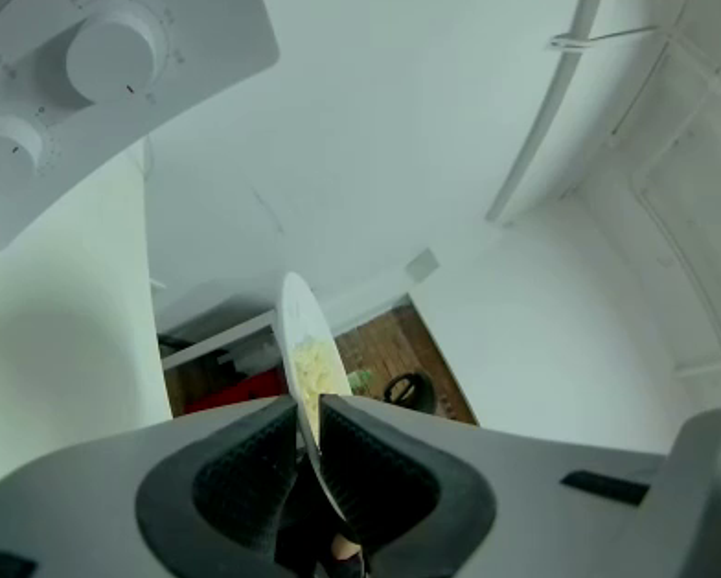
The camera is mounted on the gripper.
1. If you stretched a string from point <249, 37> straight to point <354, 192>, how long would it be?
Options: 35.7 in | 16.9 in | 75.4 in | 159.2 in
35.7 in
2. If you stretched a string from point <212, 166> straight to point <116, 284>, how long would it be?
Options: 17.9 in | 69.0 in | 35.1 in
17.9 in
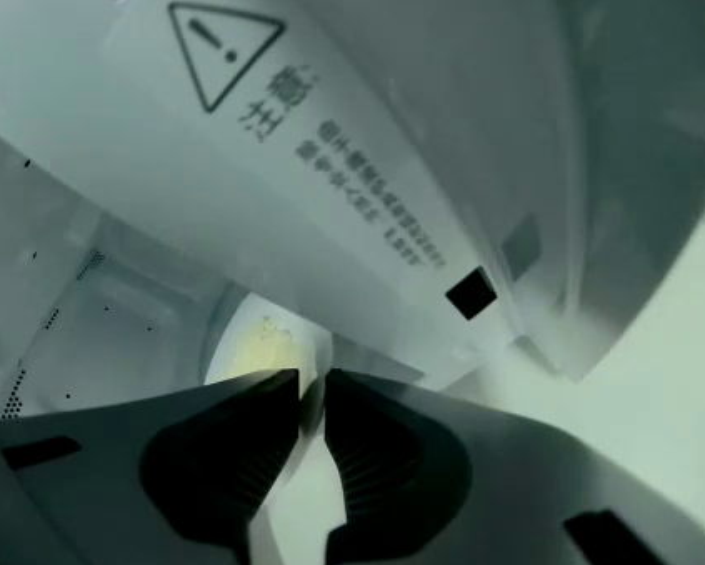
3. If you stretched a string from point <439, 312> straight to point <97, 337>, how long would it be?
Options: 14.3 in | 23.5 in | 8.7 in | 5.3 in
14.3 in
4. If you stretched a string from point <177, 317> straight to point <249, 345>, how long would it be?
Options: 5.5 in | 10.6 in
10.6 in
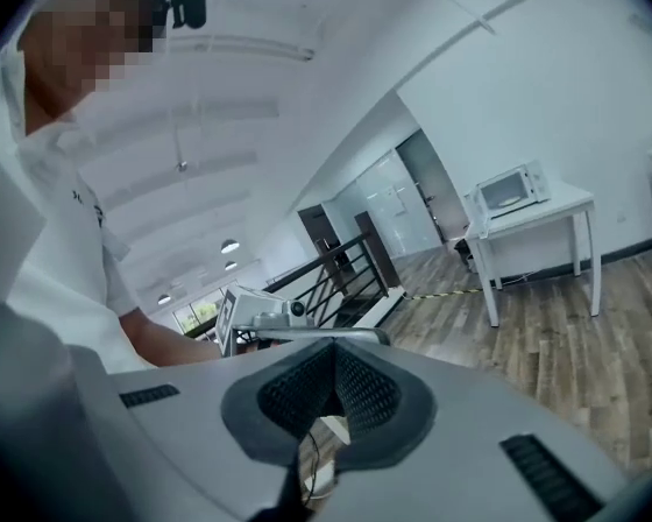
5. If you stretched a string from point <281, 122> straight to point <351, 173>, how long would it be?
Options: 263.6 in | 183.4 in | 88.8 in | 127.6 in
88.8 in
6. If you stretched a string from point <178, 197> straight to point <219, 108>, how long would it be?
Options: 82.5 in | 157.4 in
82.5 in
